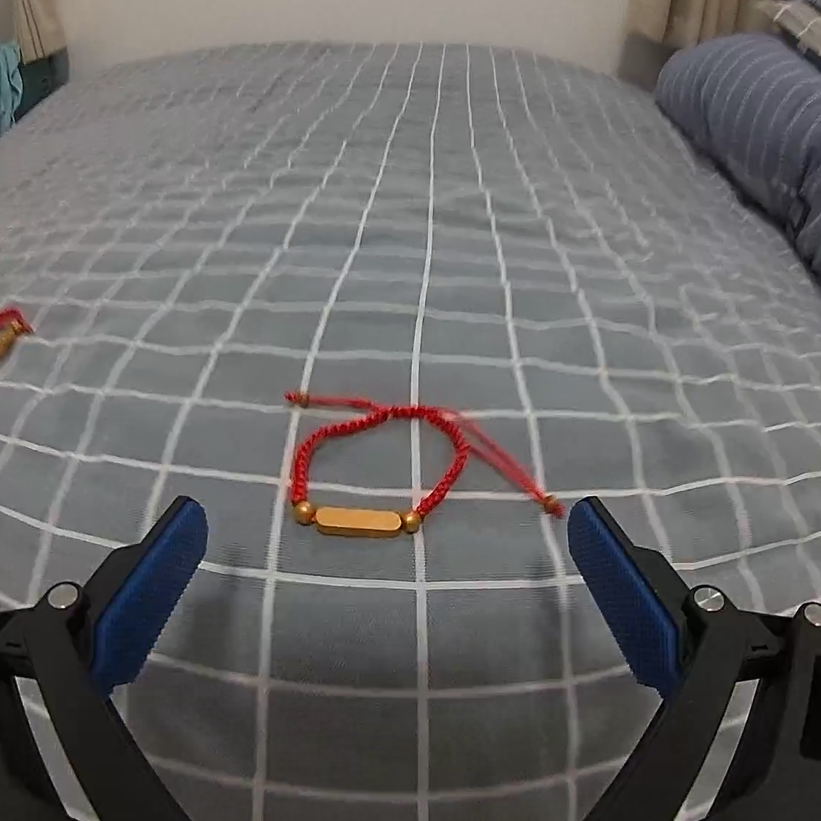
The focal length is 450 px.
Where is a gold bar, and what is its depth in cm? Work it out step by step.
Position in the image: (373, 523)
Endpoints: (314, 519), (402, 525)
Size in pixels = √((402 − 314)² + (525 − 519)²) = 88 px
Physical size ≈ 3.0 cm
Distance = focal length × physical size ÷ size in pixels = 450 × 3.0 ÷ 88 = 15.3 cm
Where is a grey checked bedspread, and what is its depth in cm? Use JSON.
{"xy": [495, 235], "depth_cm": 31.9}
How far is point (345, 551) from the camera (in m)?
0.143
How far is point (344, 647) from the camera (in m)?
0.121
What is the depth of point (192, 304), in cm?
23.8
